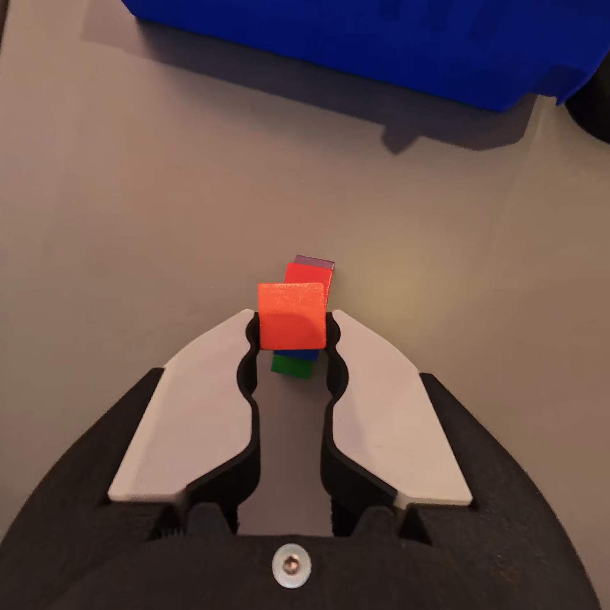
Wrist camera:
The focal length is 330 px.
How far away from the viewer does the surface at (571, 329) sit (cm)? -> 21.8 centimetres
What's the depth to the surface at (404, 203) (cm)? -> 23.0 centimetres
Please report the distance between the lens and the surface at (404, 32). Use cm. -> 18.7 centimetres
Need to know the nearer one: the surface at (48, 527) or the surface at (165, 71). -> the surface at (48, 527)
How far off is the surface at (356, 474) from whoever took this picture (cm)? -> 6.5 centimetres
How far are the surface at (48, 527) and the surface at (165, 71) from each other (cm)? -> 28.7 centimetres
Camera distance of the surface at (59, 603) (cm)? -> 4.0 centimetres
